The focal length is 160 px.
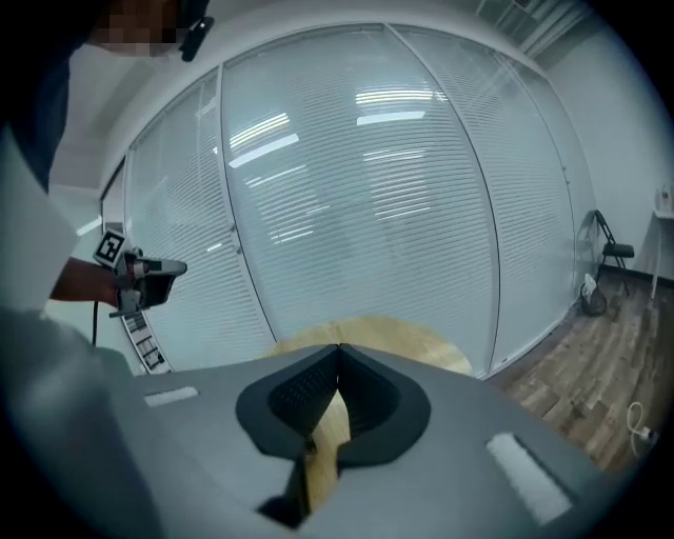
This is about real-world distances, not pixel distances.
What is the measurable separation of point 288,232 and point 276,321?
39.4 cm

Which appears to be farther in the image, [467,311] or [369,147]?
[467,311]

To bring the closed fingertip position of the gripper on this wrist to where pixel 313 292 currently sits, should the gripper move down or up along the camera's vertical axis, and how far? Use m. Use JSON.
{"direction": "down", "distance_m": 0.044}

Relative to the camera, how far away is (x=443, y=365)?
305mm

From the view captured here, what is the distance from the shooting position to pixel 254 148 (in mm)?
550

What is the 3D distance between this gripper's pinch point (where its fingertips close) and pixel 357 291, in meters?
0.53

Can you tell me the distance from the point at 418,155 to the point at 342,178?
0.33 metres

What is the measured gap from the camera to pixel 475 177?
0.52m

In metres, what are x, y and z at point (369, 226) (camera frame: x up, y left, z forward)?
(0.157, -0.113, 0.586)

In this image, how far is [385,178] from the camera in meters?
0.55

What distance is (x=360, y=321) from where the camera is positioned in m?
0.63

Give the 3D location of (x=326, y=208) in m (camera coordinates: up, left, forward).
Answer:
(0.226, 0.046, 0.583)

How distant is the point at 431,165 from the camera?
20.90 inches

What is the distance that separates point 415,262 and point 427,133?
56.6 cm

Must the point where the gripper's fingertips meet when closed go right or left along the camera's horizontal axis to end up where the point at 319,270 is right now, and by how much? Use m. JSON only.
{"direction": "left", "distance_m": 0.070}

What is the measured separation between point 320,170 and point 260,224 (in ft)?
1.07

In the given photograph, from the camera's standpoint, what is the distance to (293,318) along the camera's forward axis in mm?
659

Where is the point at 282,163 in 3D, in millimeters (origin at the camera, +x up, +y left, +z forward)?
(426, 229, 560)

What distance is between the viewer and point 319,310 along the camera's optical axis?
2.125 feet

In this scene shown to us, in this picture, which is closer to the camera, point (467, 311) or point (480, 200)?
point (480, 200)

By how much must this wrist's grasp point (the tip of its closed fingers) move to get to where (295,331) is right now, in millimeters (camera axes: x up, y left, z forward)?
(-227, 188, 563)

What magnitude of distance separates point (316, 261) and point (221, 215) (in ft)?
1.58

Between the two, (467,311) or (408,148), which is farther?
(467,311)

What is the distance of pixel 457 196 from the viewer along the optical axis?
21.35 inches

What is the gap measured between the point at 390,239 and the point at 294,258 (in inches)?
15.00
